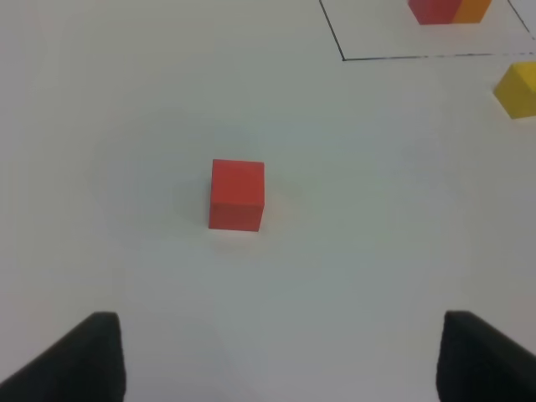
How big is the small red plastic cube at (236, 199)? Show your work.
True size ≈ 5.4 cm
Edges: (235, 230), (239, 160)
Size in the image = √((239 - 235)² + (230 - 160)²) = 70 px
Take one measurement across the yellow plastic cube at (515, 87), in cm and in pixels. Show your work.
True size ≈ 5.4 cm
Edges: (515, 64), (515, 118)
Size in the image = 118 - 64 = 54 px
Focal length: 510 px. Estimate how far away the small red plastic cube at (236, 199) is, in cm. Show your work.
Depth = focal length · true size / size in the image = 510 · 5.4 / 70 = 39.3 cm
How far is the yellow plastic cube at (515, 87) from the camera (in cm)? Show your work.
Depth = focal length · true size / size in the image = 510 · 5.4 / 54 = 51.0 cm
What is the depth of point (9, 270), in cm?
35.9
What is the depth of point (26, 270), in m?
0.36
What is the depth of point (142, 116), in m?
0.46
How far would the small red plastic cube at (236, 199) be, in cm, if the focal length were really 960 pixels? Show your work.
Depth = focal length · true size / size in the image = 960 · 5.4 / 70 = 74.1 cm
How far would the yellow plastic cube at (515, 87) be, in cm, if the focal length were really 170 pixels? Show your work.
Depth = focal length · true size / size in the image = 170 · 5.4 / 54 = 17.0 cm
